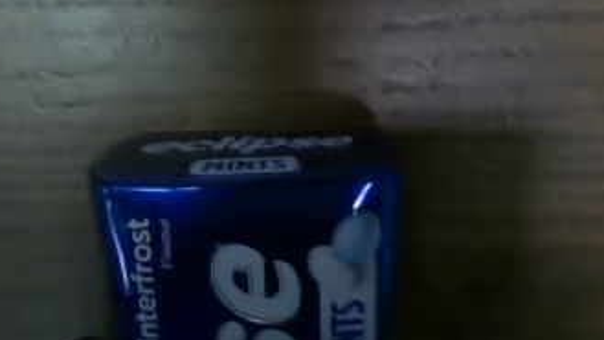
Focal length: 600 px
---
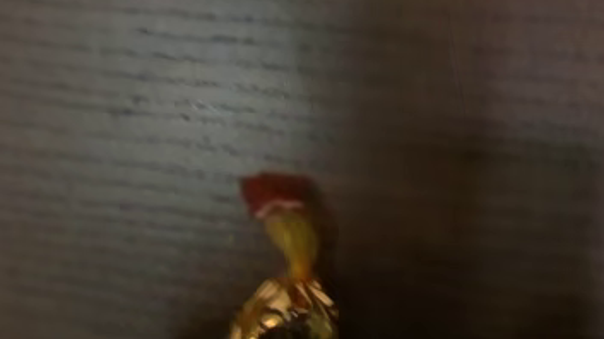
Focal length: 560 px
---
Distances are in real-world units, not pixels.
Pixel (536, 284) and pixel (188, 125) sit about 7.0 cm from each other.
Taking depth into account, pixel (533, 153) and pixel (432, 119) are 1.9 cm apart.
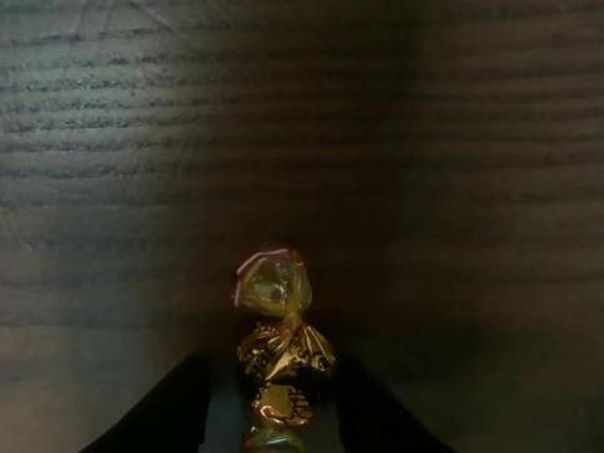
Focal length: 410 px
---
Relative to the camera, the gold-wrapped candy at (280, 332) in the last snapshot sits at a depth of 7.7 cm.
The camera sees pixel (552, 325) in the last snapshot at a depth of 9.5 cm.
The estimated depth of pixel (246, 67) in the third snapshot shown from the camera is 7.5 cm.
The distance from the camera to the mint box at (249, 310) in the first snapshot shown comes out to 7.3 cm.
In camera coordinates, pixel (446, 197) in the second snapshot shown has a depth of 10.0 cm.
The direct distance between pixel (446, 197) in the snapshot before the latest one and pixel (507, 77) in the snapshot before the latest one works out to 2.4 cm.
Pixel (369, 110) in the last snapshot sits 7.9 cm from the camera.
